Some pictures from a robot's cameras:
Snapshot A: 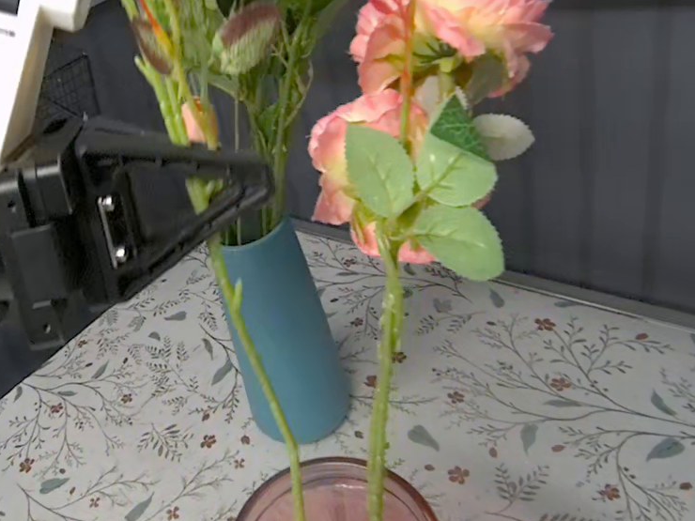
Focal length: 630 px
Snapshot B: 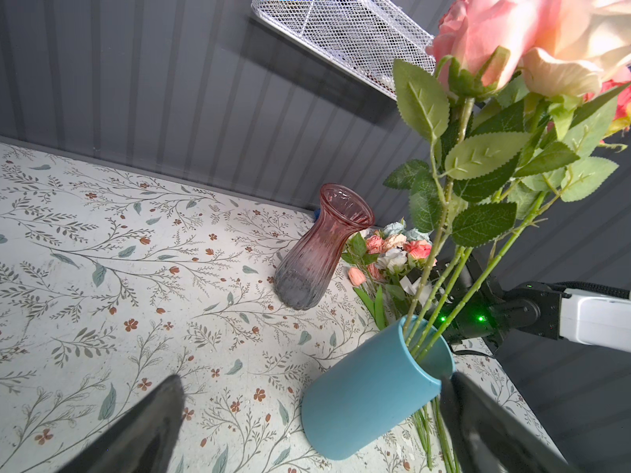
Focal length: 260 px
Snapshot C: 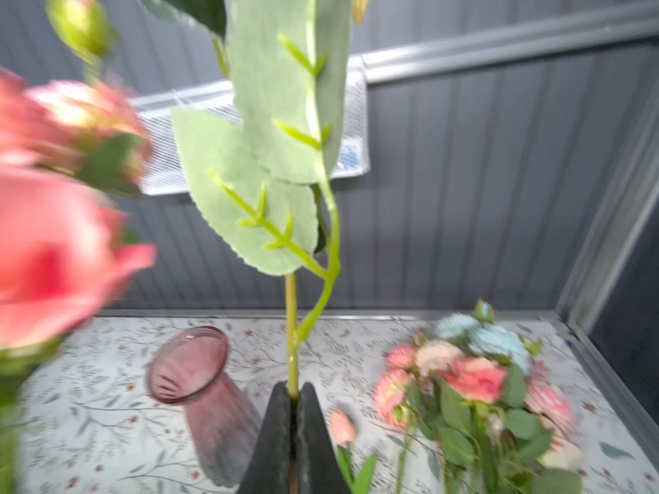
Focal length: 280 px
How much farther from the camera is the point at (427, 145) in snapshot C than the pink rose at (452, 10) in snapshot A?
21.5 cm
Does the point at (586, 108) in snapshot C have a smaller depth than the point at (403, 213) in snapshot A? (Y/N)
N
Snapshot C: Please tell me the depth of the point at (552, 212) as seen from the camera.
About 52.1 cm
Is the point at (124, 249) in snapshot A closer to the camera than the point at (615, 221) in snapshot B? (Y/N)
Y
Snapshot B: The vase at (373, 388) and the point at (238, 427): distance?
About 18.6 cm
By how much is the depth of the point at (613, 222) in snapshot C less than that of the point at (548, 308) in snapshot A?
21.9 cm
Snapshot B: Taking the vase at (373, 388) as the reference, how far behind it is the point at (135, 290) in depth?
About 11.3 cm
